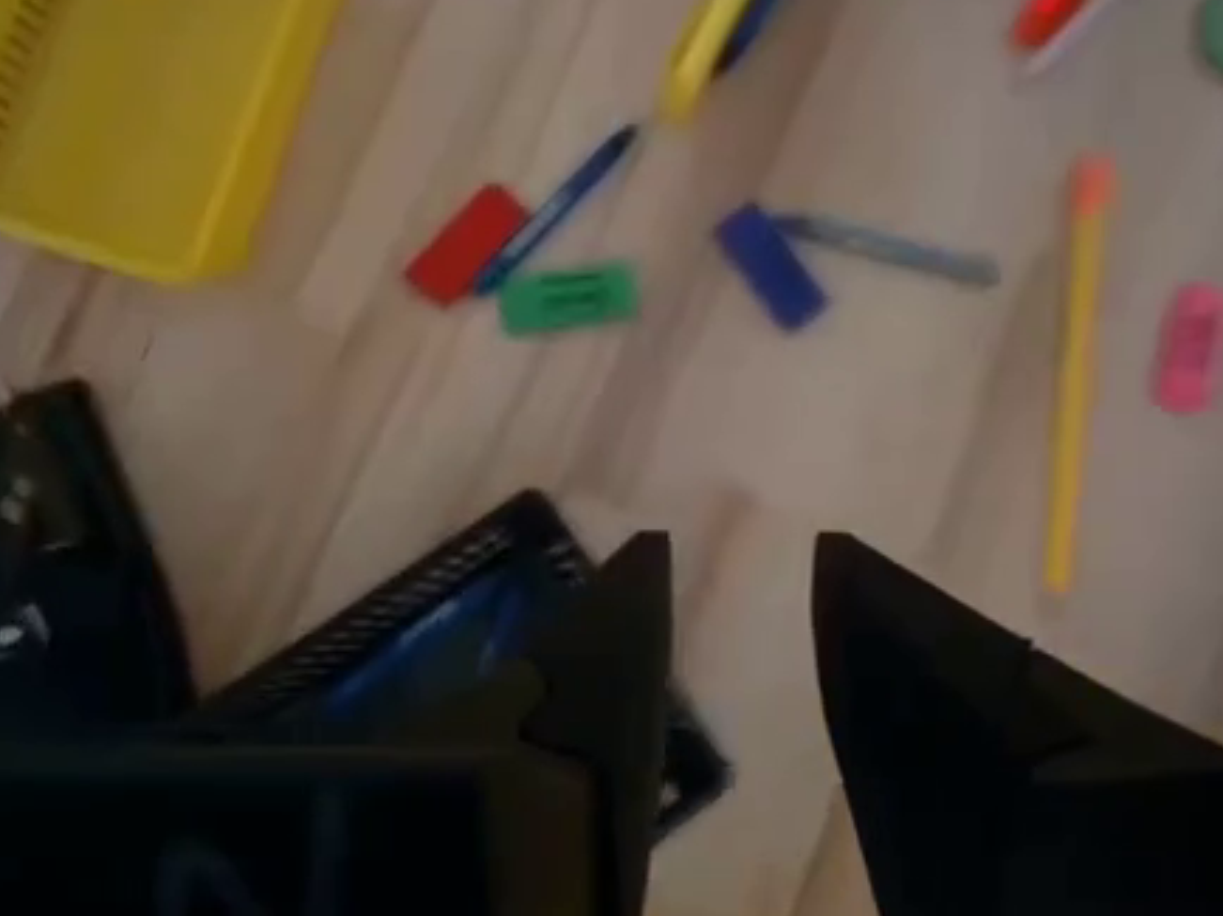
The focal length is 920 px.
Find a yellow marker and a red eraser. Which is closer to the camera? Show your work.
Yellow marker: at (1094, 181), depth ≈ 36.6 cm
Red eraser: at (443, 271), depth ≈ 33.2 cm
Depths: 33.2 < 36.6
Answer: red eraser
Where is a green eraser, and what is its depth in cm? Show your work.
Location: (567, 300)
Edge pixels: (503, 309), (634, 289)
Apparent span = √((634 - 503)² + (309 - 289)²) = 133 px
Real span ≈ 4.9 cm
Distance from the camera = focal length × real span / apparent span = 920 × 4.9 / 133 = 33.9 cm
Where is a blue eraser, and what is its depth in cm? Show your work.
Location: (781, 280)
Edge pixels: (734, 216), (810, 321)
Apparent span = √((810 - 734)² + (321 - 216)²) = 130 px
Real span ≈ 4.9 cm
Distance from the camera = focal length × real span / apparent span = 920 × 4.9 / 130 = 34.7 cm
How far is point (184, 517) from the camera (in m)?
0.321
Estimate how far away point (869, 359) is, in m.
0.353
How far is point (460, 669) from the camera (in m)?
0.323
